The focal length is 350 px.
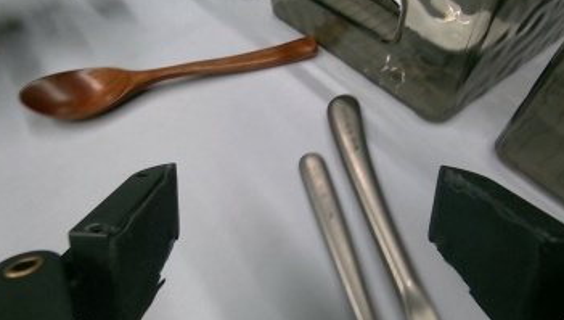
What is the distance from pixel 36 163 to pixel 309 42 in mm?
178

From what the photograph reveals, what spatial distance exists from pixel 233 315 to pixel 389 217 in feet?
0.249

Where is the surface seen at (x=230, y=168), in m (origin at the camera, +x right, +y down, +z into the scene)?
(-0.027, 0.004, 0.180)

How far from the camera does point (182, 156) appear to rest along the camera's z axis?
187 mm

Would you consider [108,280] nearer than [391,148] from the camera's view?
Yes

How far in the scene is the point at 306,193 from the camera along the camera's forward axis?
0.166 meters

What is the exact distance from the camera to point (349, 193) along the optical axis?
16.4 centimetres

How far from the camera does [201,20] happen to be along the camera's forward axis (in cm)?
26.1

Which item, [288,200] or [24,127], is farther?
[24,127]

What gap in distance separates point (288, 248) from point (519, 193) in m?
0.105

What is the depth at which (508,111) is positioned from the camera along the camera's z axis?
0.600 feet

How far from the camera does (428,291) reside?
136mm

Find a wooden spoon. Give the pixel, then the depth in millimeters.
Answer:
(90, 89), 209 millimeters

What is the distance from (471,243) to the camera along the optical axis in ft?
0.270

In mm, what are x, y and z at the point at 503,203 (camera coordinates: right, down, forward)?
(47, 9, 75)

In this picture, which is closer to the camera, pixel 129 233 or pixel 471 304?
pixel 129 233

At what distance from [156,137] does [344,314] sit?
0.135 metres

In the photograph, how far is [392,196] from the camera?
161mm
